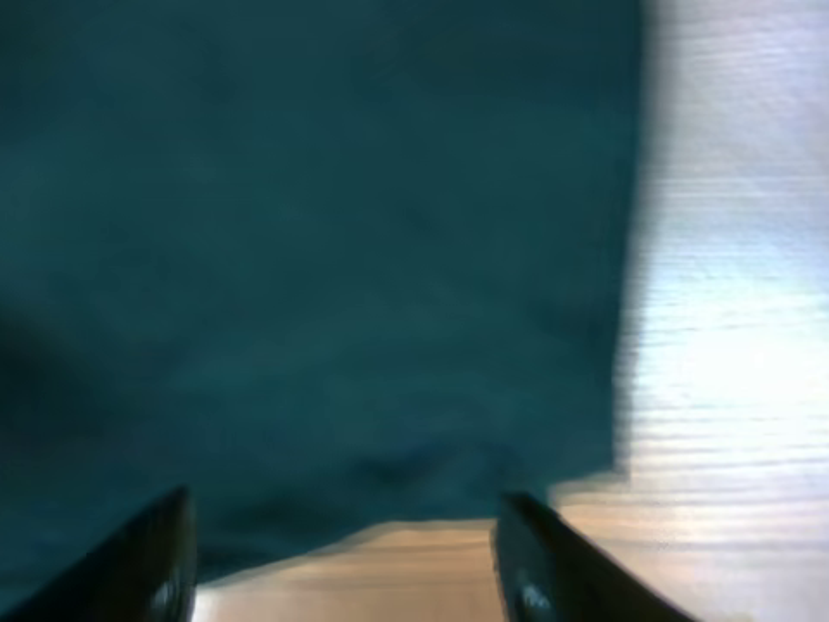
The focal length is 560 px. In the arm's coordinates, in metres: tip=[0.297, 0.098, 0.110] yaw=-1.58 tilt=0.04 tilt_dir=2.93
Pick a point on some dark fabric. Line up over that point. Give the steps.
Dark fabric: pixel (218, 230)
Spot straight below the gripper: (361, 255)
Gap right in the picture ≈ -0.051 m
Gap up in the picture ≈ 0.009 m
Picture right, in the arm's axes = (cos(yaw), sin(yaw)) = (cos(-1.58), sin(-1.58)) = (-0.009, -1.000)
Picture up, in the arm's axes = (-sin(yaw), cos(yaw)) = (1.000, -0.009)
Move = gap right × picture right + gap up × picture up = -0.051 × (-0.009, -1.000) + 0.009 × (1.000, -0.009) = (0.009, 0.051) m
New position = tip + move = (0.297, 0.098) + (0.009, 0.051) = (0.306, 0.149) m
Distance to move = √(0.009² + 0.051²) = 0.052 m
Lined up before the move (within 0.02 m)? 0.052 ≥ 0.02, so no
